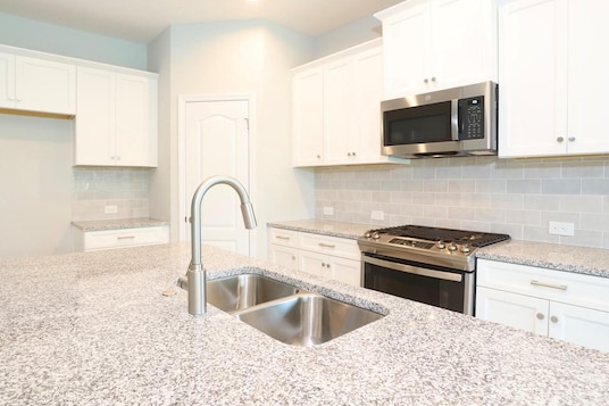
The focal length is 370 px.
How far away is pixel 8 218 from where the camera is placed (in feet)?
10.6

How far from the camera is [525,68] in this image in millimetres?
2176

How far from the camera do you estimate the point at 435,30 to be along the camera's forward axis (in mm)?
2466

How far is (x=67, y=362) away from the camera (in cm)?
77

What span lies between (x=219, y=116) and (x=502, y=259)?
101 inches

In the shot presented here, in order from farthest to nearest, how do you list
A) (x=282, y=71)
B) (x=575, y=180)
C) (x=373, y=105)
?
(x=282, y=71), (x=373, y=105), (x=575, y=180)

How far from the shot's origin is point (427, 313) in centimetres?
111

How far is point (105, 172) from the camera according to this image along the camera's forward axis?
3.69 meters

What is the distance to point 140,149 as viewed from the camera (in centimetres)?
360

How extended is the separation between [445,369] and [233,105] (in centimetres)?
306

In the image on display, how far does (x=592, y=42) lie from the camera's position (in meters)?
1.95

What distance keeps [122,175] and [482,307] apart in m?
3.43

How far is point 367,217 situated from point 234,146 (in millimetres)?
1385

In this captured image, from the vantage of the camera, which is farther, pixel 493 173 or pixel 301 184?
pixel 301 184

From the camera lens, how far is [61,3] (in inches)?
116

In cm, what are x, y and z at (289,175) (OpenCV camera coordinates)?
(-16, -27, 368)

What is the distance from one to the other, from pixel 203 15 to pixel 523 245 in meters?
3.07

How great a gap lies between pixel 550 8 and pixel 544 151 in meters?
0.77

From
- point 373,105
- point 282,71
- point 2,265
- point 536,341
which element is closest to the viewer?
point 536,341

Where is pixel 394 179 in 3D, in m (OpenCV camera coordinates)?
(0.76, -0.21, 3.23)

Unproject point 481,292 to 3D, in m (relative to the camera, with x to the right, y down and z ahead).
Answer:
(0.95, 0.49, 2.09)

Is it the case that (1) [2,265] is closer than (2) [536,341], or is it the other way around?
(2) [536,341]

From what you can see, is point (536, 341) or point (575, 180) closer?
point (536, 341)
